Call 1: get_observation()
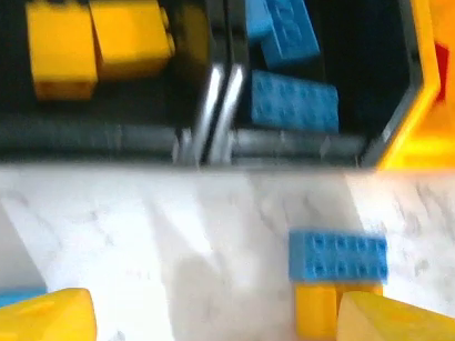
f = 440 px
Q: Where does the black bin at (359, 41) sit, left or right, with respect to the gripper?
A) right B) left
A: A
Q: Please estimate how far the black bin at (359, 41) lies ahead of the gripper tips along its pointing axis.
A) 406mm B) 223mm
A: B
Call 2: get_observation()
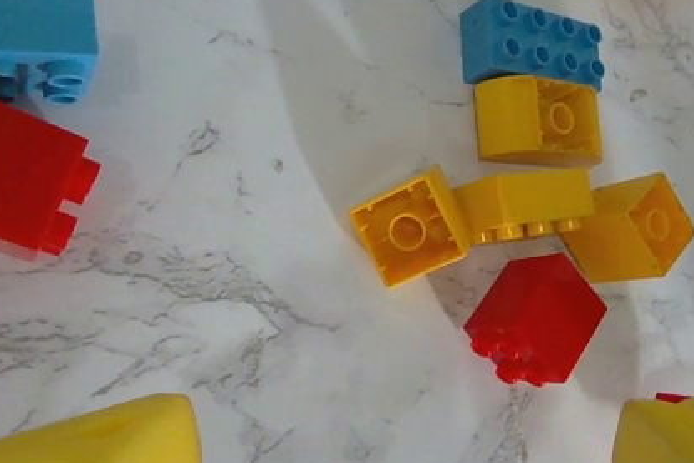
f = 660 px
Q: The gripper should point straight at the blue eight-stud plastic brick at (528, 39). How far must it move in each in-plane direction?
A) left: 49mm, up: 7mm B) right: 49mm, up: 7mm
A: B
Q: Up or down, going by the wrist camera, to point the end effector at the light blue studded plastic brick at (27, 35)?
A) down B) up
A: B
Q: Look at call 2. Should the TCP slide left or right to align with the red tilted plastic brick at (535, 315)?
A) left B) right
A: B
